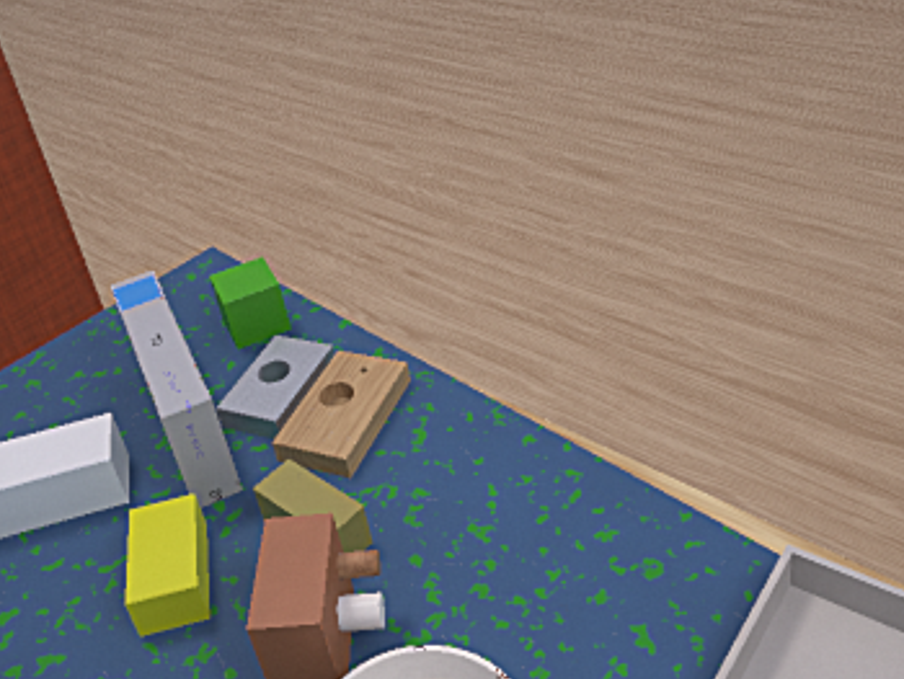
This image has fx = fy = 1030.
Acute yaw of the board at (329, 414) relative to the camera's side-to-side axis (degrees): 68°
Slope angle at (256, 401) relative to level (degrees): 1°
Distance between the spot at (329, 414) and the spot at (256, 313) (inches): 4.8 in
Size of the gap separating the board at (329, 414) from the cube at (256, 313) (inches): 2.6 in
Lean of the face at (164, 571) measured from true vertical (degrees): 90°
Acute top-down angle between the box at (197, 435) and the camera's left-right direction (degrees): 63°
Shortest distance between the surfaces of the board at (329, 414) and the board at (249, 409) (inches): 0.2 in
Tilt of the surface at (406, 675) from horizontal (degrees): 88°
